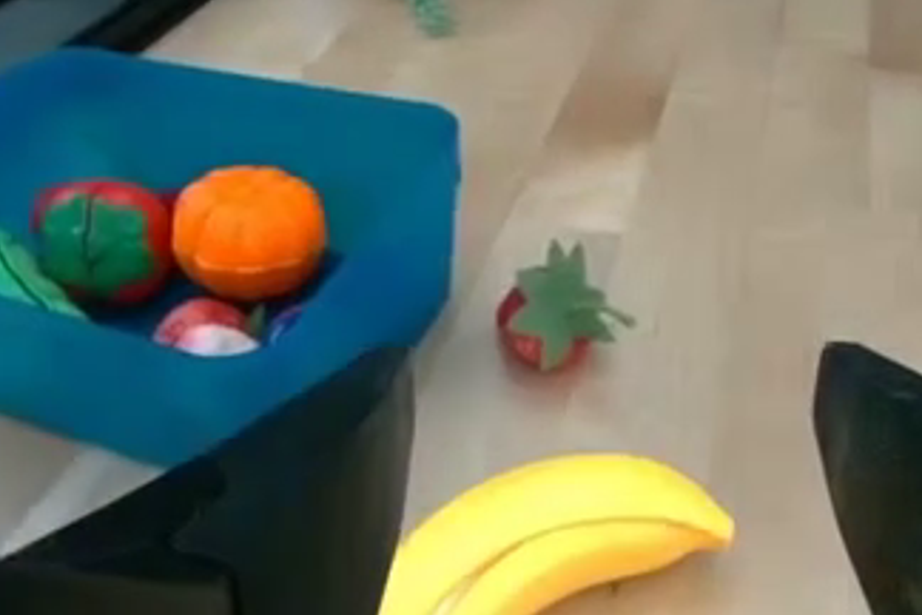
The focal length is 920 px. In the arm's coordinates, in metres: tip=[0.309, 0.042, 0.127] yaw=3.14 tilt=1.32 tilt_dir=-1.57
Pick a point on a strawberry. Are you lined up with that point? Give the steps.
Strawberry: at (559, 317)
Where the gripper would land, going straight down: below the picture
Gap right in the picture ≈ -0.007 m
Gap up in the picture ≈ 0.142 m
Picture right, in the arm's axes = (cos(yaw), sin(yaw)) = (cos(3.14), sin(3.14)) = (-1.000, 0.002)
Picture up, in the arm's axes = (-sin(yaw), cos(yaw)) = (-0.002, -1.000)
Move = gap right × picture right + gap up × picture up = -0.007 × (-1.000, 0.002) + 0.142 × (-0.002, -1.000) = (0.007, -0.142) m
Target = tip + move = (0.309, 0.042) + (0.007, -0.142) = (0.316, -0.100) m
Distance to move = √(0.007² + (-0.142)²) = 0.142 m
Lined up (within 0.02 m)? 0.142 ≥ 0.02, so no
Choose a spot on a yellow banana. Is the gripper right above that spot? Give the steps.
Yellow banana: at (581, 519)
Where the gripper would land, going straight down: below the picture
Gap right in the picture ≈ -0.003 m
Gap up in the picture ≈ 0.060 m
Picture right, in the arm's axes = (cos(yaw), sin(yaw)) = (cos(3.14), sin(3.14)) = (-1.000, 0.002)
Picture up, in the arm's axes = (-sin(yaw), cos(yaw)) = (-0.002, -1.000)
Move = gap right × picture right + gap up × picture up = -0.003 × (-1.000, 0.002) + 0.060 × (-0.002, -1.000) = (0.003, -0.060) m
Target = tip + move = (0.309, 0.042) + (0.003, -0.060) = (0.312, -0.018) m
Distance to move = √(0.003² + (-0.060)²) = 0.060 m
Lined up (within 0.02 m)? 0.060 ≥ 0.02, so no
